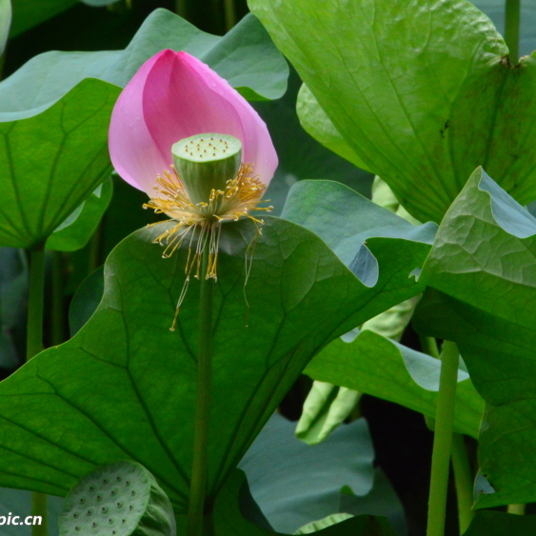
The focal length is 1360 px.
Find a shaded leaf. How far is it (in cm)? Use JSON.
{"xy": [395, 376], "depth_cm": 98.1}
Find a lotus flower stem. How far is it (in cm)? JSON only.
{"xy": [31, 352], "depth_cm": 98.9}
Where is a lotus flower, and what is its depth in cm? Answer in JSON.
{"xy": [190, 151], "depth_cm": 75.1}
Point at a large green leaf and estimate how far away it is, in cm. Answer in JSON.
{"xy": [466, 80], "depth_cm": 86.3}
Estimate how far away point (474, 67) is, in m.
0.858
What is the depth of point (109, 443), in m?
0.863
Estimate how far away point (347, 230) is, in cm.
90.1
